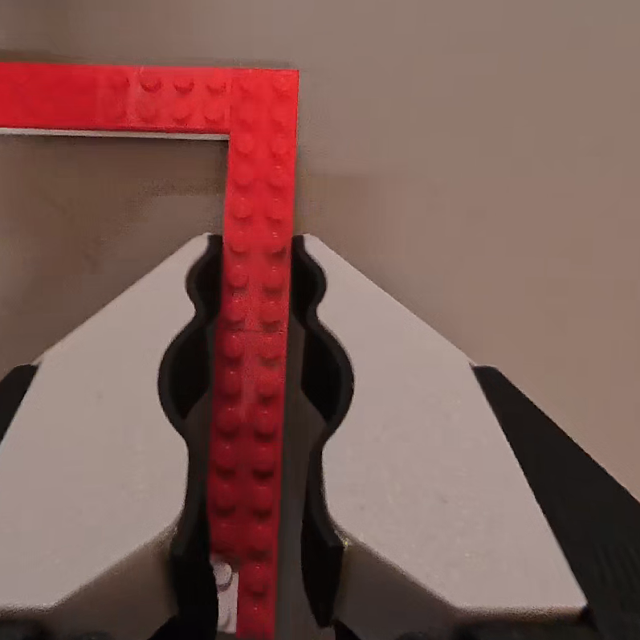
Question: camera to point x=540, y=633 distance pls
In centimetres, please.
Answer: roughly 6.5 centimetres

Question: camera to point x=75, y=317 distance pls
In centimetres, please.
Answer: roughly 16.0 centimetres

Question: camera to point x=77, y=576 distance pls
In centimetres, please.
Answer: roughly 6.6 centimetres

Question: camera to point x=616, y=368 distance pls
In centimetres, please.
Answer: roughly 15.9 centimetres

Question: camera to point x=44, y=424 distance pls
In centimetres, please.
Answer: roughly 8.3 centimetres

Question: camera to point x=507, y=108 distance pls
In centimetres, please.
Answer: roughly 16.1 centimetres

